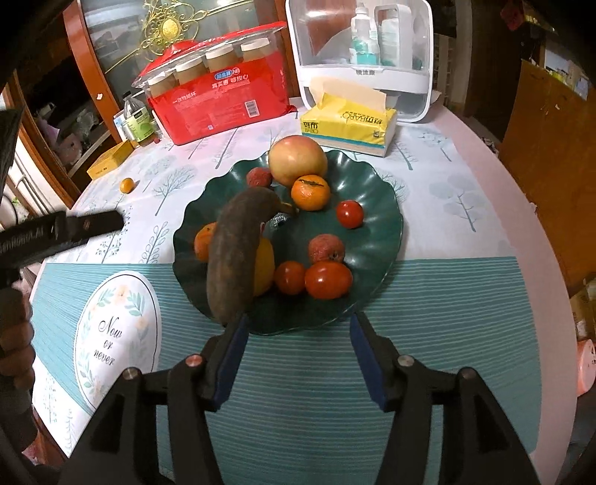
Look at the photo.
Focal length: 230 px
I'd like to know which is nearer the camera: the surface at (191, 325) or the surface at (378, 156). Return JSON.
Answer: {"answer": "surface at (191, 325)"}
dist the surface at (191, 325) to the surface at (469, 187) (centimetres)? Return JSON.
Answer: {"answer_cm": 38.6}
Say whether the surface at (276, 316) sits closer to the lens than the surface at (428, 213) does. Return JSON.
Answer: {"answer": true}
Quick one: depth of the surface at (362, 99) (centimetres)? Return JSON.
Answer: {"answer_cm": 28.6}
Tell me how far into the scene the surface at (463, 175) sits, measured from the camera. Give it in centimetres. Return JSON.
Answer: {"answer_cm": 25.9}
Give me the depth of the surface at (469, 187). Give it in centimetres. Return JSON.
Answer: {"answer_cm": 24.4}
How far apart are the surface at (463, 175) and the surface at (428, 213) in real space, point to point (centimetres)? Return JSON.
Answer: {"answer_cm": 12.4}
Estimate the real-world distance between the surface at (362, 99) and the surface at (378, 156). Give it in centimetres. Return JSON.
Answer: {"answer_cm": 10.2}
